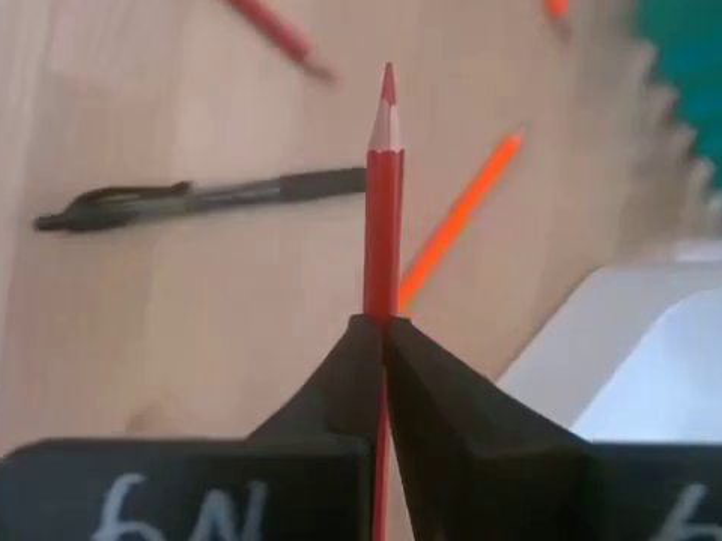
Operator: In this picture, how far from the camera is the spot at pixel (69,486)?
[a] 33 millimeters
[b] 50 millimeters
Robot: [a]
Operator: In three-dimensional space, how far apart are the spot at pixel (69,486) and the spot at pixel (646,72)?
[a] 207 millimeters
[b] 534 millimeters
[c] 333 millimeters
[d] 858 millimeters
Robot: [c]
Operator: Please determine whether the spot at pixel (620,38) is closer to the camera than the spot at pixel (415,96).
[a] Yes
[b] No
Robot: [b]
